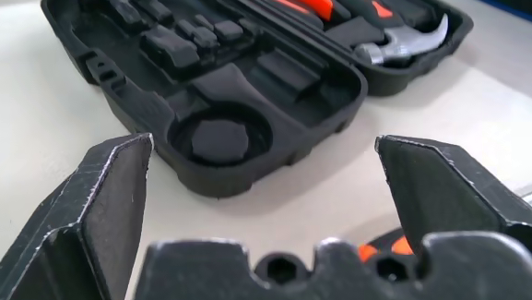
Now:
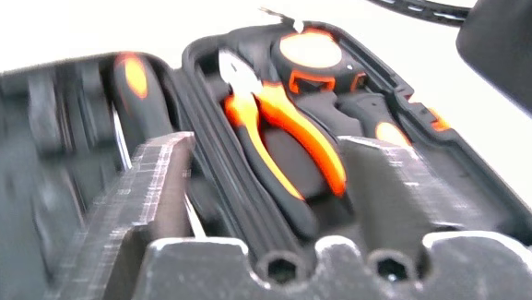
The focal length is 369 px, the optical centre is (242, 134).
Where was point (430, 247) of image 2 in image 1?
on the gripper
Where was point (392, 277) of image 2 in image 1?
on the gripper
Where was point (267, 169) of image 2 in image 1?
[284, 3]
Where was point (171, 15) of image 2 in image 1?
out of view
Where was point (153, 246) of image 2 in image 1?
on the gripper
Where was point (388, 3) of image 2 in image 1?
out of view
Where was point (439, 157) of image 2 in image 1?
out of view
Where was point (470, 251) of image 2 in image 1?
on the gripper
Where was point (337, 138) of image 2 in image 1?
out of view
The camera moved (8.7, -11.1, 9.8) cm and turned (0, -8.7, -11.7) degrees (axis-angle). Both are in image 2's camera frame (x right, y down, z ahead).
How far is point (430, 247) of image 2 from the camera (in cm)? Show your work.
Match in image 1: it moves with the camera, so can't triangulate
Depth by eye: about 6.0 cm
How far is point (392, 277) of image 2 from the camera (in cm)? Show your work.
Match in image 1: it moves with the camera, so can't triangulate
Depth by eye: about 6.0 cm
